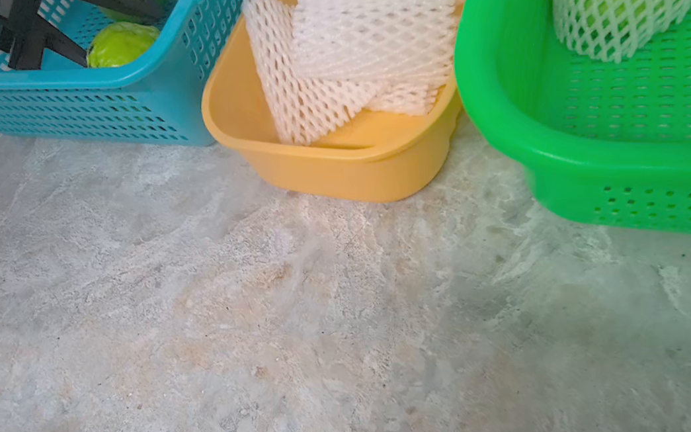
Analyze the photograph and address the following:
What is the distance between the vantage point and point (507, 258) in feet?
0.84

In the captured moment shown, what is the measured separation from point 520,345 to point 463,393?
0.126 ft

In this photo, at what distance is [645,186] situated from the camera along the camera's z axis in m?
0.16

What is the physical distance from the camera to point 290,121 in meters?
0.31

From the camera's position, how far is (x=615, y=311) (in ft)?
0.75

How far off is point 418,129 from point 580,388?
143 millimetres

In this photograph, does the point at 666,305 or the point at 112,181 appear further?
the point at 112,181

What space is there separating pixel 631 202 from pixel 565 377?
83 mm

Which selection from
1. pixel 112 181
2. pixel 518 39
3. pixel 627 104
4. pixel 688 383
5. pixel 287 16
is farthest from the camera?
pixel 112 181

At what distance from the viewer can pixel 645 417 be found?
0.20 meters

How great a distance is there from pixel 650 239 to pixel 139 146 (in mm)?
388

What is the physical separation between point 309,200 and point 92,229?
0.652 ft

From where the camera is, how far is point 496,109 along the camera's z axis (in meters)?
0.19

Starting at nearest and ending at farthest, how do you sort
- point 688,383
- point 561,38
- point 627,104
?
point 688,383, point 627,104, point 561,38

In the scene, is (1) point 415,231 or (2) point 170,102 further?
(2) point 170,102

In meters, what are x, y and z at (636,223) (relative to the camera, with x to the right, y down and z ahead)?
(0.143, 0.005, 0.228)

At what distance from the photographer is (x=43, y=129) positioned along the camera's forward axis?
412 millimetres

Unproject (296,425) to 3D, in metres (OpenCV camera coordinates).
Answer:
(-0.029, 0.113, 0.245)

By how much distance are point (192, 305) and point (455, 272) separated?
17.9cm

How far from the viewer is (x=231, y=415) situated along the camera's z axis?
258mm

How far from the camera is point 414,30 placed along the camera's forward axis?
28.1cm

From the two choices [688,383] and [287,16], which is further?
[287,16]

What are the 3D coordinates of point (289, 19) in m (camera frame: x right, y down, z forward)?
(-0.042, -0.128, 0.328)
